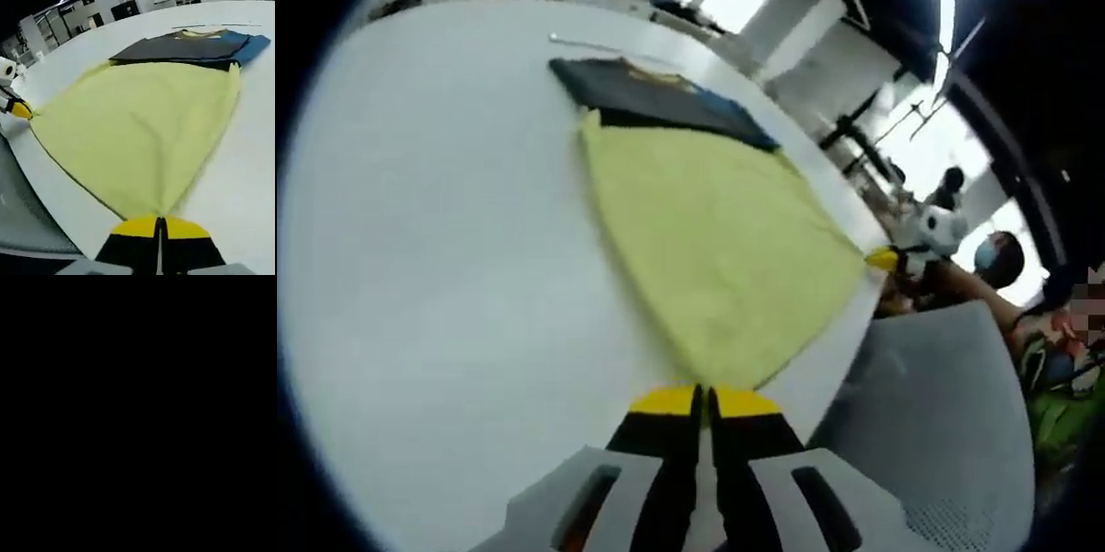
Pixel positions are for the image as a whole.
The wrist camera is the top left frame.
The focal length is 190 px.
I'd like the distance from the camera to the garment at column 137, row 127. (in cm)
21.1 cm.
Need depth of the template at column 196, row 46 from the camera. (in cm)
32.9 cm.
How much more depth does pixel column 147, row 119 have than pixel column 44, row 231, in cm?
6.7 cm.
